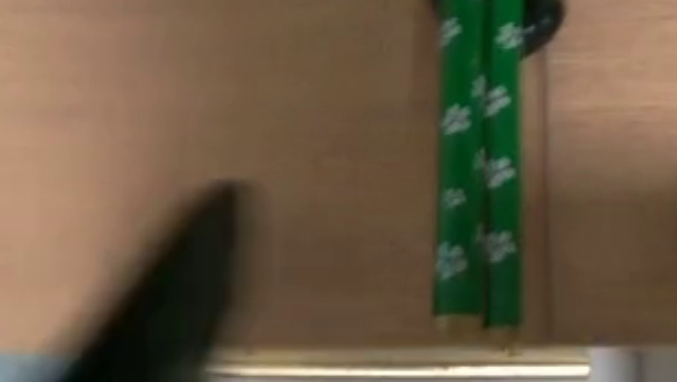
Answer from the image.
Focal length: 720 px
Q1. Camera-to-point at (420, 246) range? A rough figure will do. Answer in a sentence.
A1. The estimated depth of the point at (420, 246) from the camera is 148 mm.

Q2. What is the distance between the camera and the point at (318, 296)? A rough figure will do. Answer in a sentence.
A2. The point at (318, 296) is at a depth of 149 mm.

Q3. How far does the point at (442, 14) lie from the point of view of this shot? A rough figure will do. Answer in a sentence.
A3. The distance from the camera to the point at (442, 14) comes out to 142 mm.

Q4. Check: the point at (400, 308) nearer than 300 mm to camera? (yes/no)
A4. Yes.

Q5. Can you tell how far the point at (481, 138) is from the camera? A rough figure will do. Answer in a sentence.
A5. The point at (481, 138) has a depth from the camera of 132 mm.

Q6. How far off is the point at (303, 332) from whoever took this picture? A rough figure will do. Answer in a sentence.
A6. The distance from the camera to the point at (303, 332) is 148 mm.

